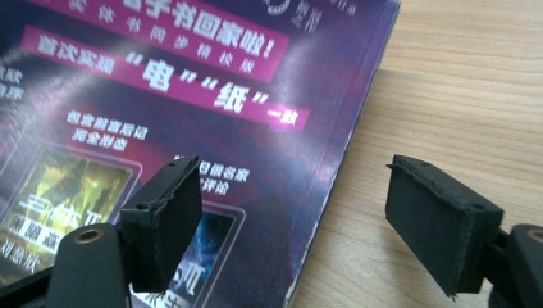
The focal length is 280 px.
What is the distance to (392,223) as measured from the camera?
0.10 meters

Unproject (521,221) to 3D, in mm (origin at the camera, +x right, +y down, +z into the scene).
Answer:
(93, 25, 102)

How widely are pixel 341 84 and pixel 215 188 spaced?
0.08 m

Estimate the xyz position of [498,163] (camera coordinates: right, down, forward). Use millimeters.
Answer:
(95, 4, 116)

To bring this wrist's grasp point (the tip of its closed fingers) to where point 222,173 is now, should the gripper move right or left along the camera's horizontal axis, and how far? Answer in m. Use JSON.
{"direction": "left", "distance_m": 0.029}

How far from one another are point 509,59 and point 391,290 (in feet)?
0.44

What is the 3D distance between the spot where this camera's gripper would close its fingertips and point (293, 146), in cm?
1.9

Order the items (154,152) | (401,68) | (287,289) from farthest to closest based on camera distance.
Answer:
(401,68) > (154,152) > (287,289)

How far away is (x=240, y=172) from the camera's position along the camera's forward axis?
125 mm

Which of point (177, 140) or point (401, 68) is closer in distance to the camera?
point (177, 140)

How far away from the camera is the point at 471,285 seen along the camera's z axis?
62 mm

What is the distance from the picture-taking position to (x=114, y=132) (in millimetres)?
141

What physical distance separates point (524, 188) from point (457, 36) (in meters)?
0.10

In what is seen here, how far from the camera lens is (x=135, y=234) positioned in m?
0.06

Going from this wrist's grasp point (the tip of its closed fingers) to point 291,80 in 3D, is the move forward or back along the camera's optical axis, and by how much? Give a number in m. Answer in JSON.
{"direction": "forward", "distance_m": 0.028}

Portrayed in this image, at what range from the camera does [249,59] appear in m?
0.14

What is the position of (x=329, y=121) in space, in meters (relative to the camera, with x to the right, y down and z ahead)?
(0.027, -0.015, 0.129)

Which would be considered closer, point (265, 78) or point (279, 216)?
point (279, 216)

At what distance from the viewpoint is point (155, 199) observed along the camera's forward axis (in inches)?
2.65

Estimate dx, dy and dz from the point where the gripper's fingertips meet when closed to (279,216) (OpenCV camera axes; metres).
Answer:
(-0.005, 0.020, 0.005)

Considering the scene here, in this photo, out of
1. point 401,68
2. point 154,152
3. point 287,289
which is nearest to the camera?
point 287,289

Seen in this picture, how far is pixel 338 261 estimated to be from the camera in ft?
0.37

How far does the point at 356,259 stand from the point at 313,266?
0.058ft

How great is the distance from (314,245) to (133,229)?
77 mm

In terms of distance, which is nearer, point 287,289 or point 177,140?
point 287,289

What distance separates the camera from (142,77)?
147mm

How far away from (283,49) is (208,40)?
0.04 m
